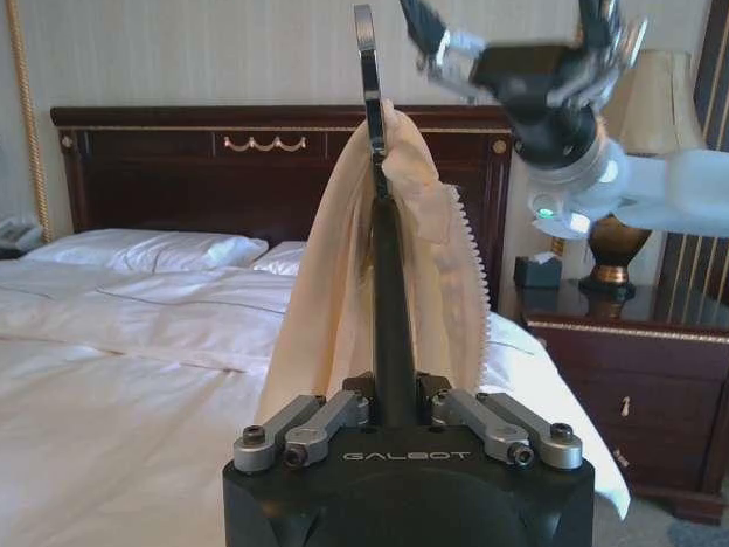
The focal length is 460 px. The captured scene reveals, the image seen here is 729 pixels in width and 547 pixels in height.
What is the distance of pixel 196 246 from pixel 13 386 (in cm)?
99.1

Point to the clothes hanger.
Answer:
(388, 302)

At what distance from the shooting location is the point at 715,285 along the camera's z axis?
1.661 meters

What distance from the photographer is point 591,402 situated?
1330 mm

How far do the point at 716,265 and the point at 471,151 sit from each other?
38.55 inches

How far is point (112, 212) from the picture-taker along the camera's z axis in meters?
2.079

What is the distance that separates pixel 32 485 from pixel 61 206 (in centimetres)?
198.7

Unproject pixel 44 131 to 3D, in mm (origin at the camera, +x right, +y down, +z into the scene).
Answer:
(-1465, -651, 2112)

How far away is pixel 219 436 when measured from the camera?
2.172ft

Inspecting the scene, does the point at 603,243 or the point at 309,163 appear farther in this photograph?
the point at 309,163

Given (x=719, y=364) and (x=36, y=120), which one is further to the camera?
(x=36, y=120)

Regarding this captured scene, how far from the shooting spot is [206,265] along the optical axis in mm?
1601

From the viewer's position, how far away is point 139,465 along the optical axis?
597 mm

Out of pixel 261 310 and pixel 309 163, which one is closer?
pixel 261 310

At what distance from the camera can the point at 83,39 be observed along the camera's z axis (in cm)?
197.7

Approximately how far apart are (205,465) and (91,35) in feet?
6.861

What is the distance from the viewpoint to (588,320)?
1.290 meters

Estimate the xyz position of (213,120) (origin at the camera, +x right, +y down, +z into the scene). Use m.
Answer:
(-0.613, -0.619, 1.874)
